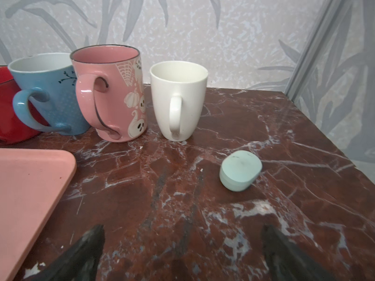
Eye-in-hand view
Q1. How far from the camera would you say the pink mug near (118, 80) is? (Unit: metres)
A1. About 0.192 metres.

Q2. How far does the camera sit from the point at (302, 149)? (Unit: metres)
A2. 0.279 metres or so.

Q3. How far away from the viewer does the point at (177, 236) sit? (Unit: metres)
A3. Somewhere near 0.163 metres.

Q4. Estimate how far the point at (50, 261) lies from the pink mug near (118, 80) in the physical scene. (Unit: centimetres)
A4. I get 18.4 centimetres.

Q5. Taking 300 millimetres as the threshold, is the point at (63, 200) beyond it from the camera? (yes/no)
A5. no

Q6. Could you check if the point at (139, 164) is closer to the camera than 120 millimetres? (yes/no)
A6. no

